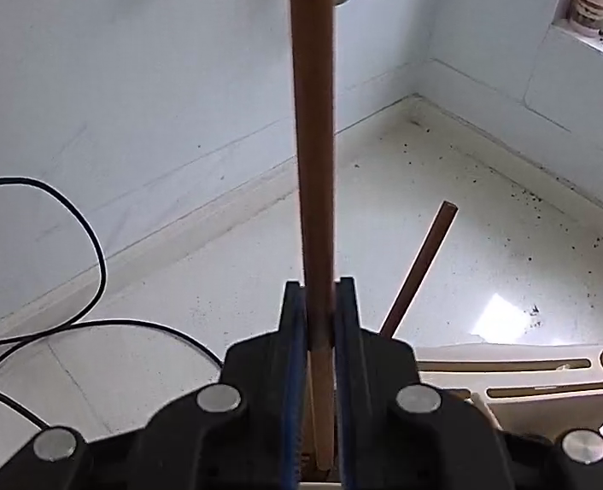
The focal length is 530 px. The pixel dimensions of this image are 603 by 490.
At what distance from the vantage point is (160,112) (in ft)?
1.312

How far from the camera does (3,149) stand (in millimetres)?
311

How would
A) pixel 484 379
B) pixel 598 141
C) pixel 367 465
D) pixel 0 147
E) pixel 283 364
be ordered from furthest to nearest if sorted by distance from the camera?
pixel 598 141, pixel 0 147, pixel 484 379, pixel 283 364, pixel 367 465

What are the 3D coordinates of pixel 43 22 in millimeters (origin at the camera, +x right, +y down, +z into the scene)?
(-163, -132, 277)

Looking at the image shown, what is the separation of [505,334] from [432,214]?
0.174 meters

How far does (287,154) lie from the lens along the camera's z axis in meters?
0.572

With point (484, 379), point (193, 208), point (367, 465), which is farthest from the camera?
point (193, 208)

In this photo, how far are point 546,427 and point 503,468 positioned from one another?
25.3 cm

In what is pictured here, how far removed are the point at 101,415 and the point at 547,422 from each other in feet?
1.078

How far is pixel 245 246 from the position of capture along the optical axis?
535 mm

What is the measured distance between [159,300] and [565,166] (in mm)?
511

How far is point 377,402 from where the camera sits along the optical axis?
0.085m

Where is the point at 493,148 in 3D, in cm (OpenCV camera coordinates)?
(25.7, -12.6, 66.2)

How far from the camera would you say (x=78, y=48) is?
0.308 m

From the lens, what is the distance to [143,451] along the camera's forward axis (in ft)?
0.233

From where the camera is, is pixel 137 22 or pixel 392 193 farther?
pixel 392 193

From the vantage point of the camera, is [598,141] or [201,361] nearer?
[201,361]

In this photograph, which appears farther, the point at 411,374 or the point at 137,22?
the point at 137,22

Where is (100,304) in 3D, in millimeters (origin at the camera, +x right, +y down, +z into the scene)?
(-186, 59, 462)

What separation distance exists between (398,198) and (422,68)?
210 mm

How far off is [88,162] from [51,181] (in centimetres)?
3.3

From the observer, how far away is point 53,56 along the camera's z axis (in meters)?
0.298

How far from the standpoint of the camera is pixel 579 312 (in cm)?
51.4
